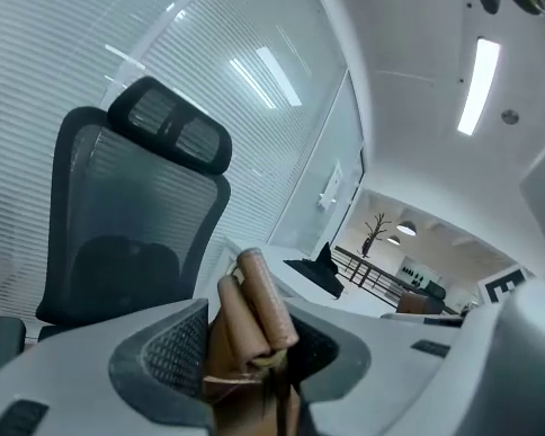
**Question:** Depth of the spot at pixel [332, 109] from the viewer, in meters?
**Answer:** 1.184

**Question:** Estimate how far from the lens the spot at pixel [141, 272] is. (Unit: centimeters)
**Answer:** 36.7

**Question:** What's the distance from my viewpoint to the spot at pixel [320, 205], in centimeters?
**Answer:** 167.8

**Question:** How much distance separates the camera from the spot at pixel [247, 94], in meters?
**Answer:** 0.618

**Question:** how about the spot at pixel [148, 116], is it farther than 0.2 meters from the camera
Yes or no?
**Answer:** Yes

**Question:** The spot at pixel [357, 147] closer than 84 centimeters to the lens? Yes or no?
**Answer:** No

